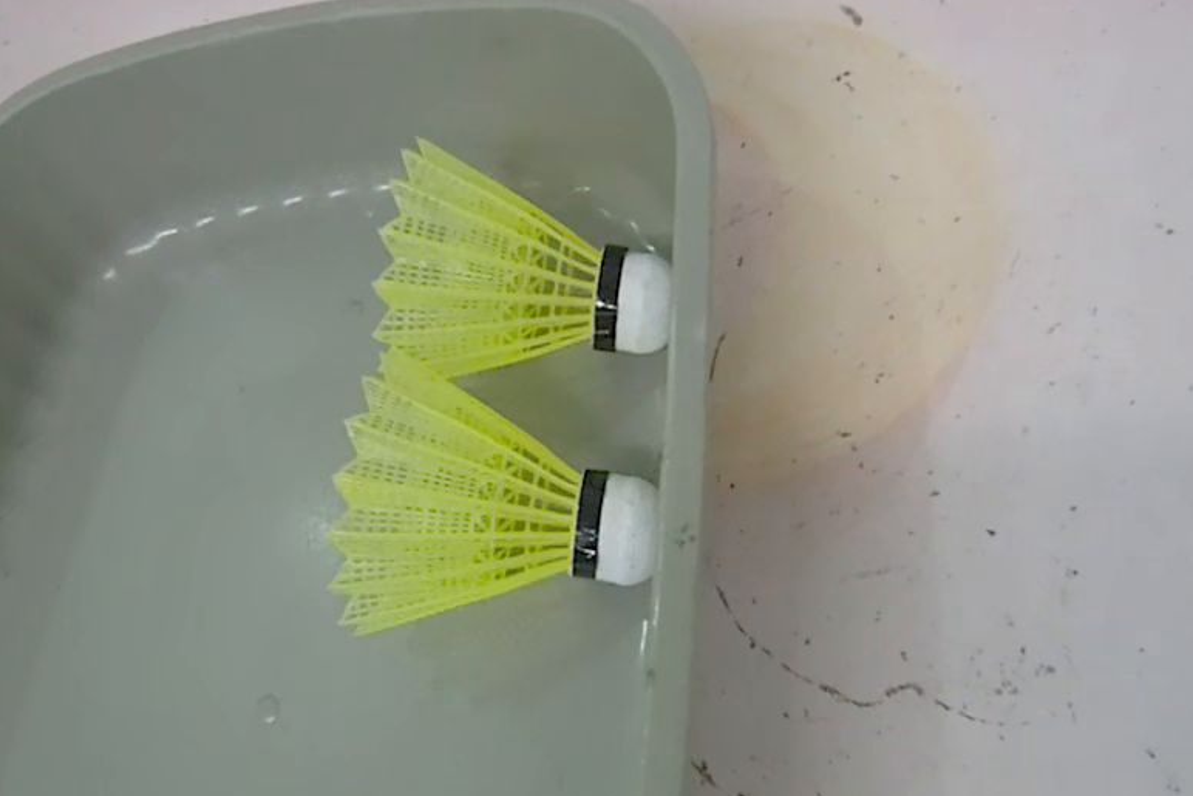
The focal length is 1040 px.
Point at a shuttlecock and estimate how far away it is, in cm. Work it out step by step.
Position in the image: (493, 285)
Endpoints: (381, 233), (629, 353)
Size in pixels = √((629 − 381)² + (353 − 233)²) = 276 px
True size ≈ 7.1 cm
Distance = focal length × true size / size in pixels = 1040 × 7.1 / 276 = 26.8 cm
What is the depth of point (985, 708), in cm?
23.4
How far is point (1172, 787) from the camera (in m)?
0.217
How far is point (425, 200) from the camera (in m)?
0.262
